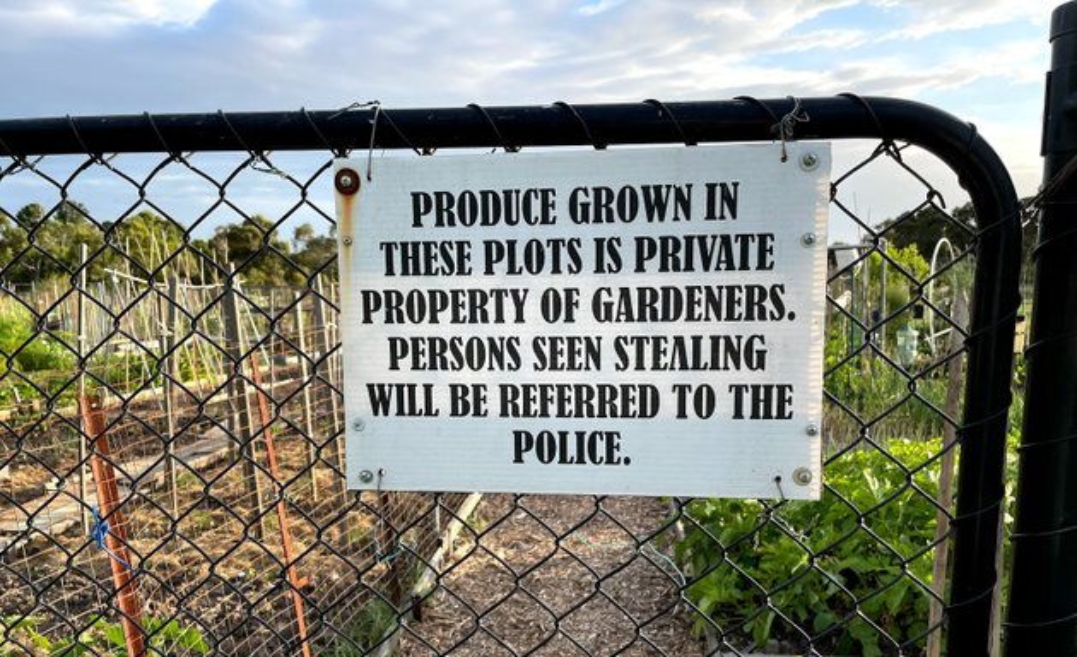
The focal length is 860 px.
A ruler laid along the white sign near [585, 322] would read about 39.0 centimetres.
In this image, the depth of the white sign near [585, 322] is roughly 70.3 centimetres.
